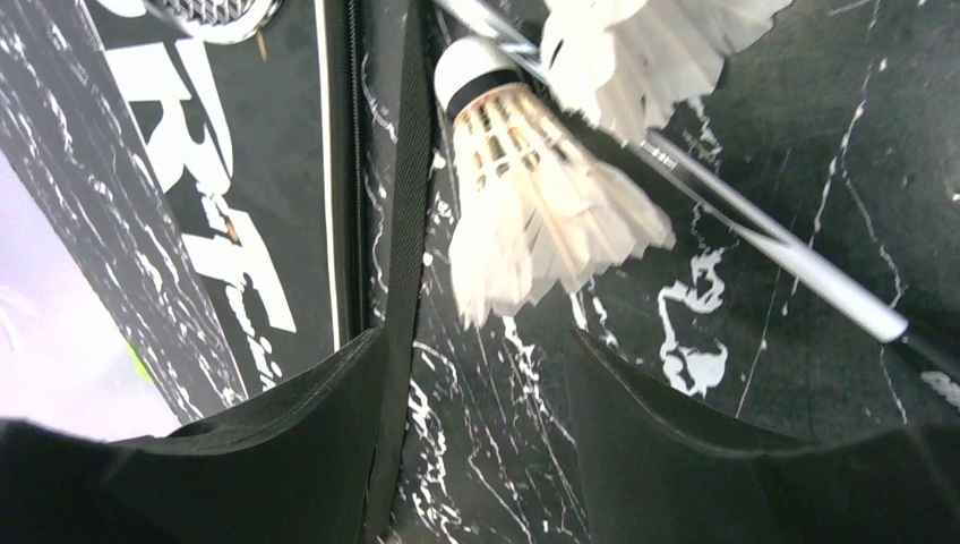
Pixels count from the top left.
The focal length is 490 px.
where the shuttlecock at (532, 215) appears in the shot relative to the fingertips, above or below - Above.
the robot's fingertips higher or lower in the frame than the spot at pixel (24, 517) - Higher.
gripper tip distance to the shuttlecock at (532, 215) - 49 mm.
